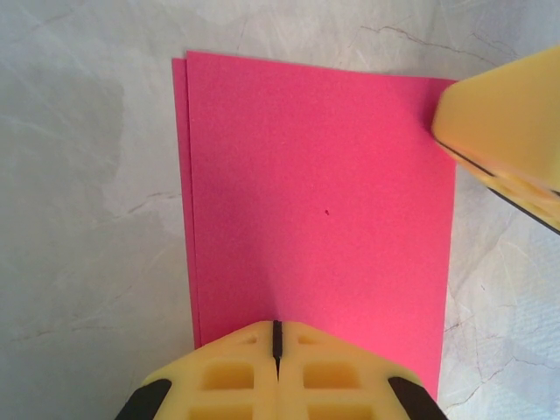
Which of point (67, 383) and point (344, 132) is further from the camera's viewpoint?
point (344, 132)

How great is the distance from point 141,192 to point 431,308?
0.120 metres

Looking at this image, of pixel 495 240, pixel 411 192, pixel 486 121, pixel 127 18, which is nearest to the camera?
pixel 127 18

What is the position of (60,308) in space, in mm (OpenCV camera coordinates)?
(-40, 18, 64)

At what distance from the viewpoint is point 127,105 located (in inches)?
2.52

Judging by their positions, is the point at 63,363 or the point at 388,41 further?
the point at 388,41

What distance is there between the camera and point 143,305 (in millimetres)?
73

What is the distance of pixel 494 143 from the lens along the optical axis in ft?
0.274

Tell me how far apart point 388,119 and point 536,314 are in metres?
0.190

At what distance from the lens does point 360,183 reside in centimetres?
10.0

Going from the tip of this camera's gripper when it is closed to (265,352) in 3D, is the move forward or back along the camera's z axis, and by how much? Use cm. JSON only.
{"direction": "back", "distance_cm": 2.1}

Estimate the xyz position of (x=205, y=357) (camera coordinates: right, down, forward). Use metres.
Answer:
(-0.014, 0.030, 0.070)

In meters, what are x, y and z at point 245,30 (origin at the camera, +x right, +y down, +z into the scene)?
(-0.006, -0.039, 0.074)

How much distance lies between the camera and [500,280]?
171 mm

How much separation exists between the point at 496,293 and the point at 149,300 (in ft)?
0.559

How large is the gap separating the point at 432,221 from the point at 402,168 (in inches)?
1.14

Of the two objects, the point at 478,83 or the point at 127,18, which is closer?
the point at 127,18

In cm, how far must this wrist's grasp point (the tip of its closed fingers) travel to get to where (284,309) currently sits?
0.9

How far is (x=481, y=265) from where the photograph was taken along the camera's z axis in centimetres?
15.6

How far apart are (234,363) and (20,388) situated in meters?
0.039

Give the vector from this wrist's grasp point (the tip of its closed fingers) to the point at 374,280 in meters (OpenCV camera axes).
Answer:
(0.032, -0.013, 0.020)

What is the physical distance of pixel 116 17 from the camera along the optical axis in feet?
0.198

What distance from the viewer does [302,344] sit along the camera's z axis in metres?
0.077

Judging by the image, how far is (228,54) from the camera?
0.073m

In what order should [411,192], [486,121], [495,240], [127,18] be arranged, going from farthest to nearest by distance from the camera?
[495,240] → [411,192] → [486,121] → [127,18]

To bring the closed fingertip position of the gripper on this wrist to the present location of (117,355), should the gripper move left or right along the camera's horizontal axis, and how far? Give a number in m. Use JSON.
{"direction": "left", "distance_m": 0.034}
